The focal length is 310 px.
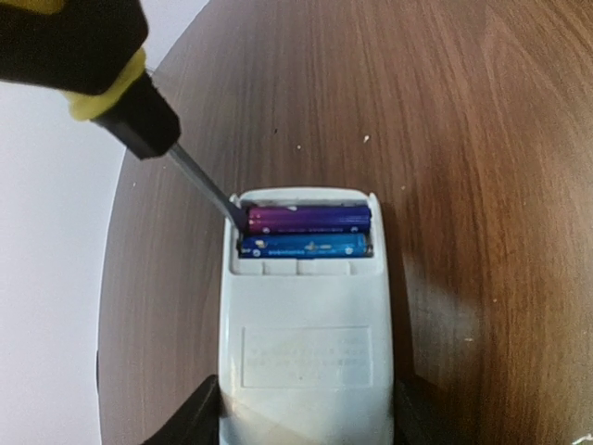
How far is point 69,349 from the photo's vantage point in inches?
16.87

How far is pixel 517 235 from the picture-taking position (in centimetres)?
7.9

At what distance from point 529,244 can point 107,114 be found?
0.110 metres

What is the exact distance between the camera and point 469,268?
88 millimetres

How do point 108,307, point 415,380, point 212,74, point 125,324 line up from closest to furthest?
point 415,380
point 212,74
point 125,324
point 108,307

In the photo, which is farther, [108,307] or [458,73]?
[108,307]

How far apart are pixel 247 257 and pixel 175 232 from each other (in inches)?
6.97

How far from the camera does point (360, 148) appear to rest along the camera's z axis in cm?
12.9

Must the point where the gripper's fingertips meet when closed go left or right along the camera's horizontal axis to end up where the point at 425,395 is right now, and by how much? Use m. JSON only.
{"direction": "right", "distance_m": 0.039}

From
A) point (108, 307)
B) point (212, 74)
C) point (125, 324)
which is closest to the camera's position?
point (212, 74)

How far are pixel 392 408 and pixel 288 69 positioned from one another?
19.3 centimetres

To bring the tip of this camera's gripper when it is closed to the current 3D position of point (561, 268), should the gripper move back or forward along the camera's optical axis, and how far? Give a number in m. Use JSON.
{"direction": "back", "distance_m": 0.026}

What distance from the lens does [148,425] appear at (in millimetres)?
237

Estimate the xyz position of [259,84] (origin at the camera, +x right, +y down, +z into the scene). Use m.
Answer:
(-0.032, -0.106, 0.206)

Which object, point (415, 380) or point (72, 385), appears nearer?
point (415, 380)

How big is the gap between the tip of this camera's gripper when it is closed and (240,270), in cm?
4.6

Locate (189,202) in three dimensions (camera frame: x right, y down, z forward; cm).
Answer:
(-9.4, -2.4, 24.2)

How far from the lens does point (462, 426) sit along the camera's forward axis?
7.6 centimetres

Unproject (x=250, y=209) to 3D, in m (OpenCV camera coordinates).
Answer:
(-0.018, -0.008, 0.106)

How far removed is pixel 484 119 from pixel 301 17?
16.9 cm

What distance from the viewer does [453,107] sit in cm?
10.1

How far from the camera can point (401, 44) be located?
0.124 m

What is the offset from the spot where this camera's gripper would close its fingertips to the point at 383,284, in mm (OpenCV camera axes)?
(23, -37, 1)

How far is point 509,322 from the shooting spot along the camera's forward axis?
0.075m

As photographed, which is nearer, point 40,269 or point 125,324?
point 125,324

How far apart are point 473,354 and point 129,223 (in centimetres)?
42.6

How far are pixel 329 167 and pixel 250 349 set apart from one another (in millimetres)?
88
